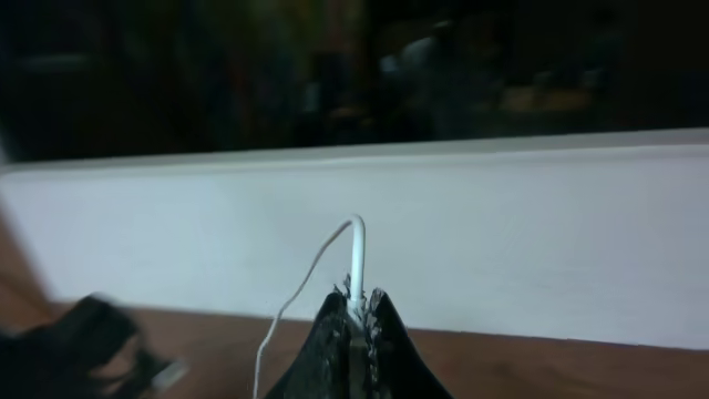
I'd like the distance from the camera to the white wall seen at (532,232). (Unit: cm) 60.0
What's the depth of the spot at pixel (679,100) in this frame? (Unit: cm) 69.2
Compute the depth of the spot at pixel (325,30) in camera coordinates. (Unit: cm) 77.5
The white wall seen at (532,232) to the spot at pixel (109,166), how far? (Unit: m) 0.865
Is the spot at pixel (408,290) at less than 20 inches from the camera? No.
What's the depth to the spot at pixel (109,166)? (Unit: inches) 30.9
